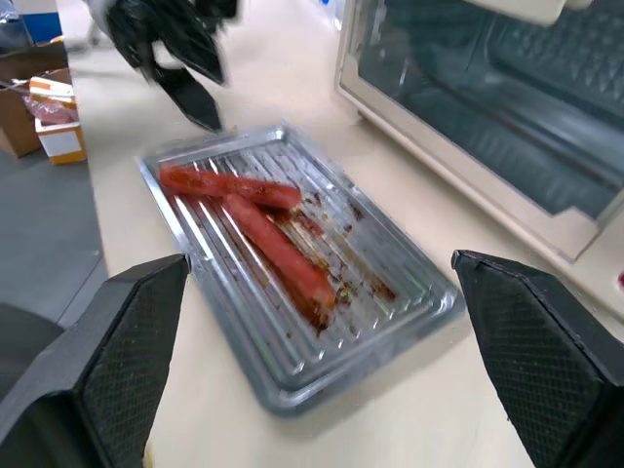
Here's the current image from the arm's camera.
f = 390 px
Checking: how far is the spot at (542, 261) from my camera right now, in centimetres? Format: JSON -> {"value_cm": 27.5}
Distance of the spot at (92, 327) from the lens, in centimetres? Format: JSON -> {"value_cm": 6.4}
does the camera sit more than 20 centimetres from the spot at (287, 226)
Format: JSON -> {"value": true}
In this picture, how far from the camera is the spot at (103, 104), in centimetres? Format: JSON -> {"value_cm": 36.0}
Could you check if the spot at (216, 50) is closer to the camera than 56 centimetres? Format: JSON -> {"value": true}
